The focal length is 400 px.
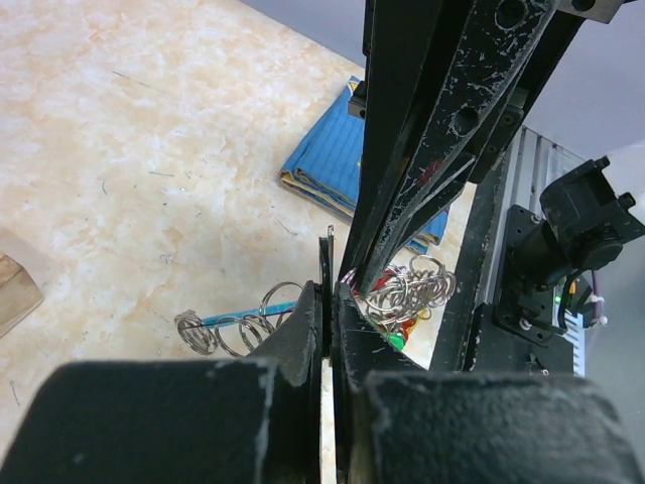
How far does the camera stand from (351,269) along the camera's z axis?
0.161 m

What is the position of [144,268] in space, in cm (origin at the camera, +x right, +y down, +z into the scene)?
(-16.3, 2.3, 34.8)

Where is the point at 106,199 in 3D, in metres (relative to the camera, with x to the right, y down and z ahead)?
(-0.212, -0.042, 0.374)

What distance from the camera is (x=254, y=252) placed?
0.390 metres

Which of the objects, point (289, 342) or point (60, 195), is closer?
point (289, 342)

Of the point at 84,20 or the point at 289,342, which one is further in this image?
the point at 84,20

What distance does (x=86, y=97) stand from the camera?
0.433 m

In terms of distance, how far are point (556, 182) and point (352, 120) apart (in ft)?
0.838

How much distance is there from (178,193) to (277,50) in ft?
1.020

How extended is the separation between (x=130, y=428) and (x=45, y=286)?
35.6cm

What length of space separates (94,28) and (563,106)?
0.691 meters

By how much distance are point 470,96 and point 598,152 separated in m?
0.689

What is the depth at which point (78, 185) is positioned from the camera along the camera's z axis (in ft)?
1.222

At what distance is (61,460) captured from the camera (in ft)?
0.096

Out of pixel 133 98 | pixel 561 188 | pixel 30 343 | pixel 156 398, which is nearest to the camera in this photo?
pixel 156 398

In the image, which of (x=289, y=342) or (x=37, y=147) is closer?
(x=289, y=342)

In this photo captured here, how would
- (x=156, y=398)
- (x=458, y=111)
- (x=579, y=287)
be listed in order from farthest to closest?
(x=579, y=287), (x=458, y=111), (x=156, y=398)

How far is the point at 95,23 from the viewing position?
502 millimetres

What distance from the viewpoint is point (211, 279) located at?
361 mm

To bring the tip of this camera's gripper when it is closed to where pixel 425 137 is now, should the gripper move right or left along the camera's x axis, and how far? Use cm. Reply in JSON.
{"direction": "right", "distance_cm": 3.0}

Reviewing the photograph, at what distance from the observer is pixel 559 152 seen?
65.9cm

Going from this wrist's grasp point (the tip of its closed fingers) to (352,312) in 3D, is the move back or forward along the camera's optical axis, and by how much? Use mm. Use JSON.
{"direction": "back", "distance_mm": 38}

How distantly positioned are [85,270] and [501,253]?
448 mm

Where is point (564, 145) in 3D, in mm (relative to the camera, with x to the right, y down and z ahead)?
(408, -167, 670)

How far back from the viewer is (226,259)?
377 millimetres

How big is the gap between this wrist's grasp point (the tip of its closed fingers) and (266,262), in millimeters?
247

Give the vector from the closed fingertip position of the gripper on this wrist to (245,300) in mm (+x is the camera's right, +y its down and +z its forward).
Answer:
(-76, 34, 211)
